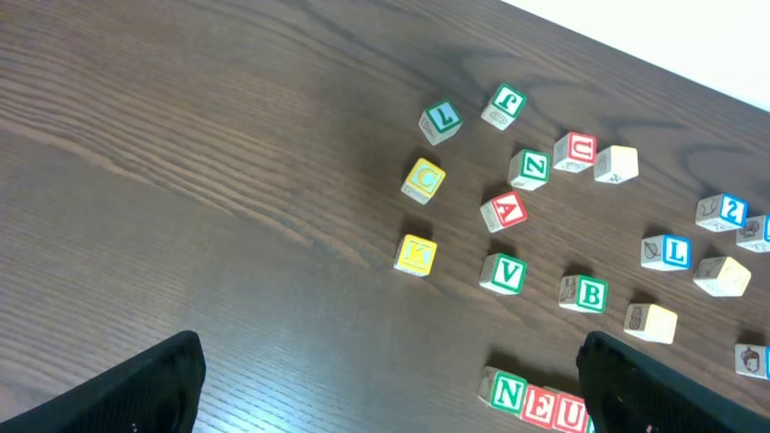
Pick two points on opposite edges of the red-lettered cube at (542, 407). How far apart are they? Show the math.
True size ≈ 2.8 cm
Edges: (525, 402), (555, 411)
Apparent size = √((555 - 525)² + (411 - 402)²) = 31 px
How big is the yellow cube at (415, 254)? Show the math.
True size ≈ 3.1 cm
Edges: (410, 272), (420, 239)
Apparent size = √((420 - 410)² + (272 - 239)²) = 34 px
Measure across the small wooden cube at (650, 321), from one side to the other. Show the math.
True size ≈ 3.6 cm
Edges: (647, 341), (654, 304)
Apparent size = √((654 - 647)² + (341 - 304)²) = 38 px
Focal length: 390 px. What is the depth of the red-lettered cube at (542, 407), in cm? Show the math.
Depth = focal length · true size / apparent size = 390 · 2.8 / 31 = 35.2 cm
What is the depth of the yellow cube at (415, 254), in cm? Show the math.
Depth = focal length · true size / apparent size = 390 · 3.1 / 34 = 35.6 cm
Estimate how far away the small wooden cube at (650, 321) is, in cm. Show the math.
Depth = focal length · true size / apparent size = 390 · 3.6 / 38 = 36.9 cm
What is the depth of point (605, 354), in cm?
8.2
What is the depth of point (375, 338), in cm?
36.2
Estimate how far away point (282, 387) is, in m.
0.343
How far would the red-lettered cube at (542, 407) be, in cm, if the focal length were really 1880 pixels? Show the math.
Depth = focal length · true size / apparent size = 1880 · 2.8 / 31 = 169.8 cm
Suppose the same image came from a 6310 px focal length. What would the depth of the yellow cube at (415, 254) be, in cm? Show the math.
Depth = focal length · true size / apparent size = 6310 · 3.1 / 34 = 575.3 cm
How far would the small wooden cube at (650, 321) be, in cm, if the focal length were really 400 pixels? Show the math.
Depth = focal length · true size / apparent size = 400 · 3.6 / 38 = 37.9 cm
